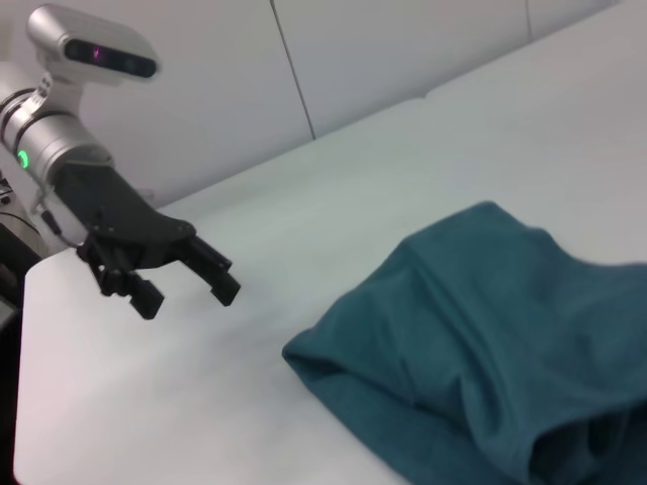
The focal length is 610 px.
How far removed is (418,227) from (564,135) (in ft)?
0.670

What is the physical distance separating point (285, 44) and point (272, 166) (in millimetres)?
161

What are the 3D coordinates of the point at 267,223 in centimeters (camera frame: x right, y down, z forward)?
(-7.2, -2.3, 70.5)

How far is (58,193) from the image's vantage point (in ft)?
1.449

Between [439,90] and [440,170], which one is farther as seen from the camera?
[439,90]

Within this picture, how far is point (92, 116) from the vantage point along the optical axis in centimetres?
77.0

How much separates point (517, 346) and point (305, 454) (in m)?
0.154

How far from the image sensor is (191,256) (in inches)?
17.09

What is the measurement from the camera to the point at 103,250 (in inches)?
15.90

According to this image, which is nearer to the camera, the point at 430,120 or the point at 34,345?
the point at 34,345

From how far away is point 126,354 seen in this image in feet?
1.852

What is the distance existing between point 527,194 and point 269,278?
26.1 cm

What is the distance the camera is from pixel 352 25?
83.8 centimetres

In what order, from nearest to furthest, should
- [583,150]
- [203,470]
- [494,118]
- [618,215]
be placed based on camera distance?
[203,470] < [618,215] < [583,150] < [494,118]

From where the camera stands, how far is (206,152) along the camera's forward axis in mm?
847

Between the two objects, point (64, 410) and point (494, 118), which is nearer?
point (64, 410)

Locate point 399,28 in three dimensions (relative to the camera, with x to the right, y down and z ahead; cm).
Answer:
(9.8, -30.2, 86.5)

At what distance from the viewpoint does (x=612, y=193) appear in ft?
1.774

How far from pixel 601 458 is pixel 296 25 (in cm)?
65.8

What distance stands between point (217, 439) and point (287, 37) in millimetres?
559

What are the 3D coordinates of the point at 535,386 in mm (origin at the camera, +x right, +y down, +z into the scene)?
(110, 76, 329)

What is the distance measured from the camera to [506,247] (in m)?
0.453

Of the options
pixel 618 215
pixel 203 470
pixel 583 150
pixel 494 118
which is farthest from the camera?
pixel 494 118
